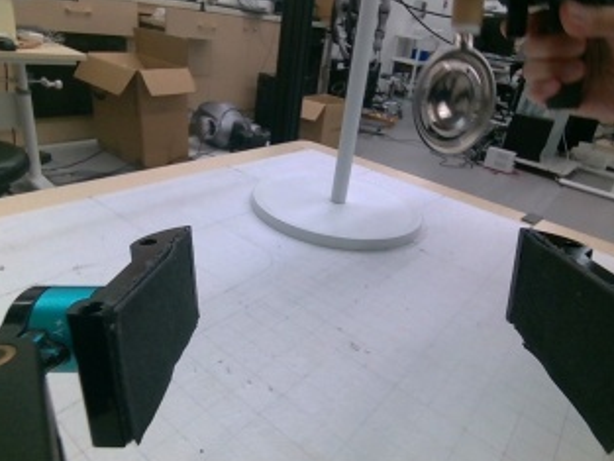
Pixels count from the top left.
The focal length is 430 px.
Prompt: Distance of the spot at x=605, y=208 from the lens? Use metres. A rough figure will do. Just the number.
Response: 2.7

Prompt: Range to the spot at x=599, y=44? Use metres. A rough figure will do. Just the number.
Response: 0.3

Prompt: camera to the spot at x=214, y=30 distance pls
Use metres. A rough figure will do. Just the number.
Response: 2.9

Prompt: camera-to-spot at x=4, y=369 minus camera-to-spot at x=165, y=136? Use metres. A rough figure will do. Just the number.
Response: -2.2

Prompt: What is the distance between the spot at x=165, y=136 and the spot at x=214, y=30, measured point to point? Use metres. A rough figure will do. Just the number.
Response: 1.0

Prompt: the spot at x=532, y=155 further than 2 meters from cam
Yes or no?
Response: Yes

